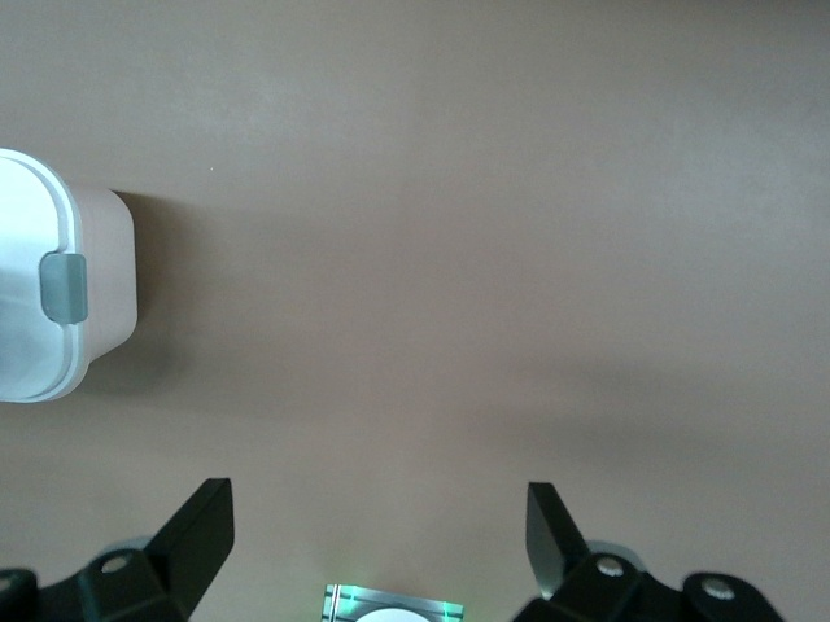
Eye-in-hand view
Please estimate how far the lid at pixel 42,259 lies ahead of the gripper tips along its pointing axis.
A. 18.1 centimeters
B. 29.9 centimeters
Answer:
B. 29.9 centimeters
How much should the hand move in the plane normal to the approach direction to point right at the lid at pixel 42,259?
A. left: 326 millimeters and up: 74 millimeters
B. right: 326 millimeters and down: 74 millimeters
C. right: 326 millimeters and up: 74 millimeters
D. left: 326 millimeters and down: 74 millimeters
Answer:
A. left: 326 millimeters and up: 74 millimeters
